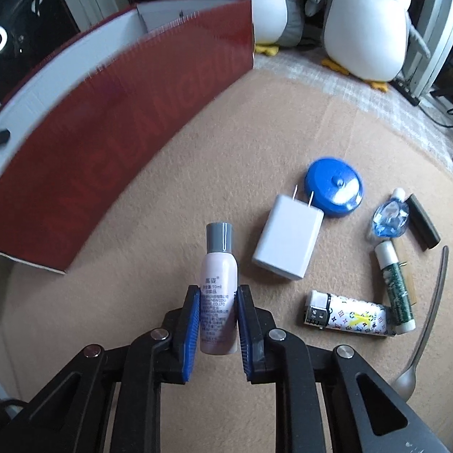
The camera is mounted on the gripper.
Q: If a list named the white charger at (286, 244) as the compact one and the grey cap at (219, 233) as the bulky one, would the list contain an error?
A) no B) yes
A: B)
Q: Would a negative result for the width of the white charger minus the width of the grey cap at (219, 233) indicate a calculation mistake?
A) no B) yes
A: B)
